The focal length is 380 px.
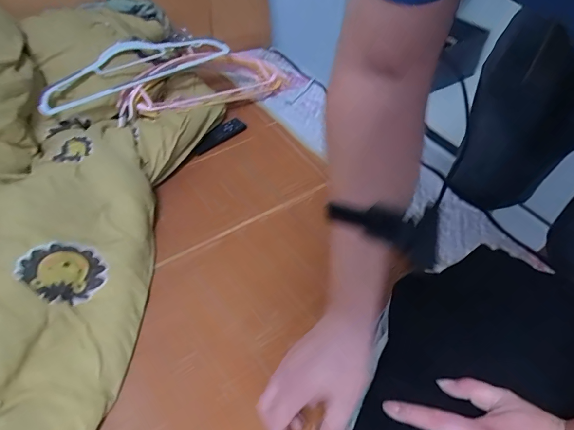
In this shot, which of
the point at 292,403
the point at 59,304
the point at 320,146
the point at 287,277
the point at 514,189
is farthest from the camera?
the point at 320,146

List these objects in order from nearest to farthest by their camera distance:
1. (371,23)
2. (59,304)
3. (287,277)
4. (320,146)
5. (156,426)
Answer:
(371,23) → (156,426) → (59,304) → (287,277) → (320,146)

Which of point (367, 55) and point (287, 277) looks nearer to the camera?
point (367, 55)

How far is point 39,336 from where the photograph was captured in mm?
489

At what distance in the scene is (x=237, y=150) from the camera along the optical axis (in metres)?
0.854

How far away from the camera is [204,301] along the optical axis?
60.9 cm

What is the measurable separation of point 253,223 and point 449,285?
0.359 m

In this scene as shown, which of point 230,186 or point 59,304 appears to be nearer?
point 59,304

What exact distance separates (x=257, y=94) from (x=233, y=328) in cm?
63.6

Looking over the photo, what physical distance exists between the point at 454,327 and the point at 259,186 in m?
0.451

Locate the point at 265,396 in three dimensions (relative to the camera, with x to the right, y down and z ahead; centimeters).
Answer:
(-2.3, 19.5, 40.4)

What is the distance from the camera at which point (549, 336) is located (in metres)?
0.462

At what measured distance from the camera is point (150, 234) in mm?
662

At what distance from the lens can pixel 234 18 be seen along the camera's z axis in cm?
132.5

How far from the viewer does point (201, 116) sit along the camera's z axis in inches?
33.80

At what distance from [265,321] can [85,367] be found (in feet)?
0.821

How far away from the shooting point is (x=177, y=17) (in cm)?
103.4

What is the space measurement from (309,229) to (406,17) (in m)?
0.432

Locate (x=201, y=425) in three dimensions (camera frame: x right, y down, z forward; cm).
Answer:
(-11.0, 27.0, 48.2)

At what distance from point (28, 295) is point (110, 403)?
18.5 cm

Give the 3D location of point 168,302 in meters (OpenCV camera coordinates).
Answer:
(-0.189, 0.140, 0.598)

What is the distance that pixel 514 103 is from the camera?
0.551m

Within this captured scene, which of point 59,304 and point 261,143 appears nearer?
point 59,304
